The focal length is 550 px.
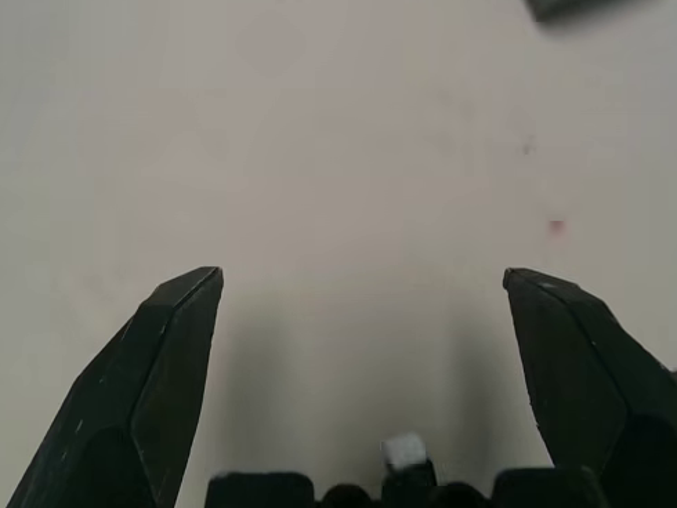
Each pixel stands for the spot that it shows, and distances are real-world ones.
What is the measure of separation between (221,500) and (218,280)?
0.065 m

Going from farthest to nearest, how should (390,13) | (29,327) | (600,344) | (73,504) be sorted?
(390,13), (29,327), (600,344), (73,504)

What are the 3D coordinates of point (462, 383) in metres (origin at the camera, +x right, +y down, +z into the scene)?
(0.040, 0.042, 0.182)

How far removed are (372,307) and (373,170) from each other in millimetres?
45

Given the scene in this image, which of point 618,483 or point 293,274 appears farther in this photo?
point 293,274

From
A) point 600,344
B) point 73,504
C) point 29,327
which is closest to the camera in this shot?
point 73,504

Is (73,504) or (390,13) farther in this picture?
(390,13)

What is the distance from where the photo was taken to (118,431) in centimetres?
7.3

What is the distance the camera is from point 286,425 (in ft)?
0.552

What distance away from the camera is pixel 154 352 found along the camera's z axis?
0.086m

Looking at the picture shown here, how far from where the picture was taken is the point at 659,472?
0.257ft

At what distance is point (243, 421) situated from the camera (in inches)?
6.50

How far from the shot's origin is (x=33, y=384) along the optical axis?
152mm

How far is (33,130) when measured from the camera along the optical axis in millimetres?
156

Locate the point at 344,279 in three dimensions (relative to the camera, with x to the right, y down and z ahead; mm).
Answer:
(2, 8, 175)

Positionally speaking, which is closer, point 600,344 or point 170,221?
point 600,344

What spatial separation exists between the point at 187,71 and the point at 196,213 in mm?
45

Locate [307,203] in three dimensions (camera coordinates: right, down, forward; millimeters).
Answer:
(-10, -16, 174)

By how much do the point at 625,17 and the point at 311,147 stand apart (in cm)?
13.1

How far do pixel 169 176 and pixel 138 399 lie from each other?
0.330ft

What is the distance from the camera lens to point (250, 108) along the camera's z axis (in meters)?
0.171

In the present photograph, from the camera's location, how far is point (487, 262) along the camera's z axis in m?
0.187

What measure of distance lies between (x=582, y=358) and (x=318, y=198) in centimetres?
10.0
